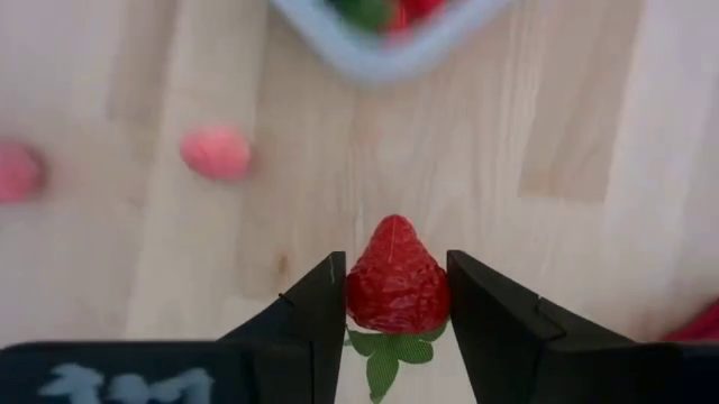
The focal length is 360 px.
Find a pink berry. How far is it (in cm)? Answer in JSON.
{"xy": [214, 147], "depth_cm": 14.9}
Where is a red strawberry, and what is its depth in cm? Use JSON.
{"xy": [398, 291], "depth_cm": 8.9}
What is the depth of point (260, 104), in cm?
17.1
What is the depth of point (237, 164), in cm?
16.0
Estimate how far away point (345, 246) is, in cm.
17.6
